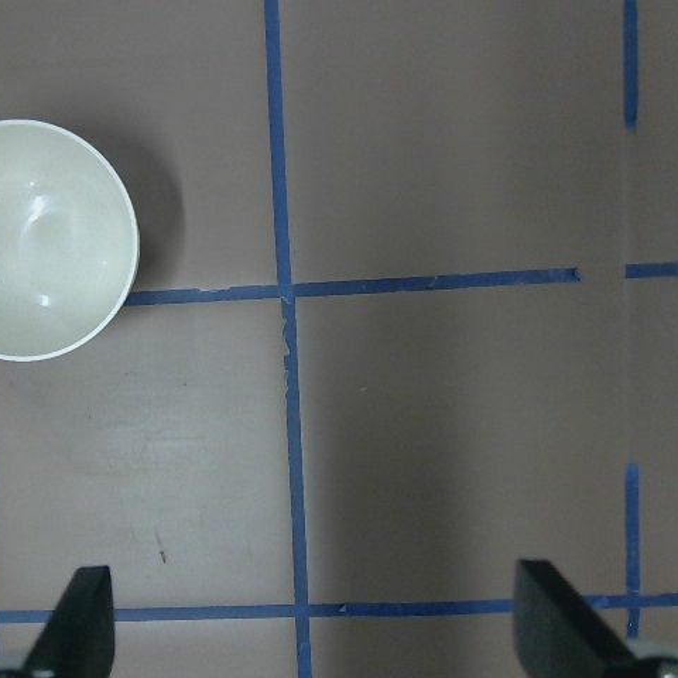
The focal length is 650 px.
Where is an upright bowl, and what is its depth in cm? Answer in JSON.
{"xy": [21, 240], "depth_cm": 47.3}
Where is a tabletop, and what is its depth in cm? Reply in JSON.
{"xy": [454, 425], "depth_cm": 47.1}
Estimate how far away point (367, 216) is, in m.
0.46
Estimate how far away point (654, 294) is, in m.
0.46
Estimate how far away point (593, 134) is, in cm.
44.8
